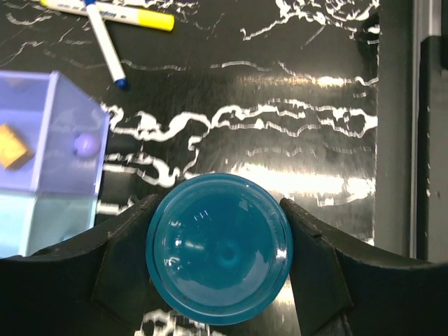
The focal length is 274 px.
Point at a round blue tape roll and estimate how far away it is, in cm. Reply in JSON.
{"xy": [219, 248], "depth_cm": 11.9}
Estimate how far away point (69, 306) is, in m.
0.07
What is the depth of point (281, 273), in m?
0.11
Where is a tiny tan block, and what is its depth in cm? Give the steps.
Position in the image: (15, 147)
Edge pixels: (16, 132), (16, 169)
Apparent size = 169 - 132 = 37 px
Physical size ≈ 3.2 cm
Distance from the camera = focal length * physical size / apparent size = 274 * 3.2 / 37 = 23.7 cm
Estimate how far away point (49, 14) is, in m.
0.25
